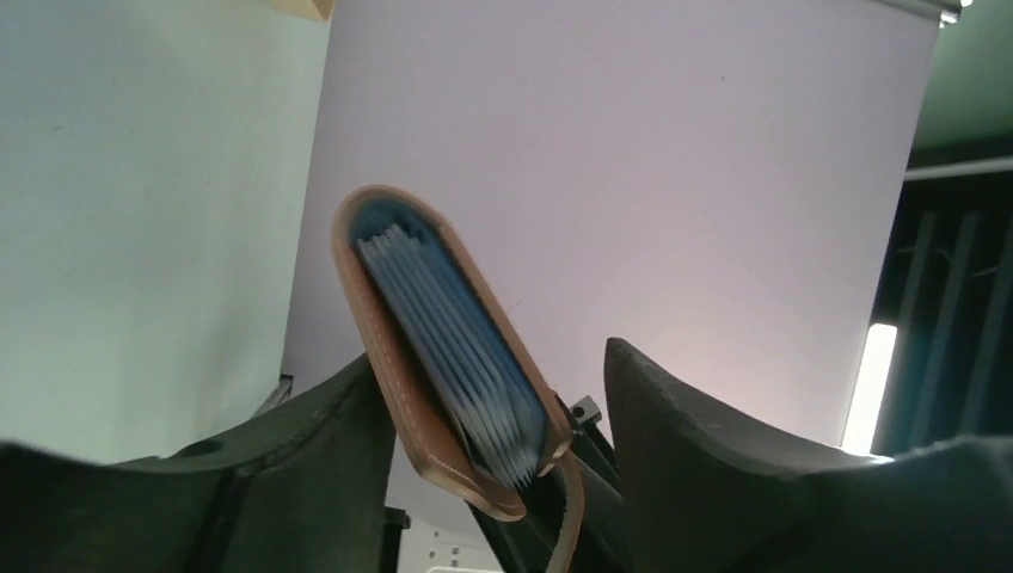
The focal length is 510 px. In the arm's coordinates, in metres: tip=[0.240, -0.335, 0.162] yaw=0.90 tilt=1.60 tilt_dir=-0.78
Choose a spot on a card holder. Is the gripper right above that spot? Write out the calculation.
Card holder: pixel (473, 405)
Going straight down, the gripper lands: left of the picture
Gap right in the picture ≈ 0.030 m
Gap up in the picture ≈ 0.029 m
Picture right, in the arm's axes = (cos(yaw), sin(yaw)) = (cos(0.90), sin(0.90)) = (0.622, 0.783)
Picture up, in the arm's axes = (-sin(yaw), cos(yaw)) = (-0.783, 0.622)
Move = gap right × picture right + gap up × picture up = 0.030 × (0.622, 0.783) + 0.029 × (-0.783, 0.622) = (-0.004, 0.042) m
New position = tip + move = (0.240, -0.335) + (-0.004, 0.042) = (0.236, -0.293) m
Length of the move = √((-0.004)² + 0.042²) = 0.042 m
Lined up (within 0.02 m)? 0.042 ≥ 0.02, so no
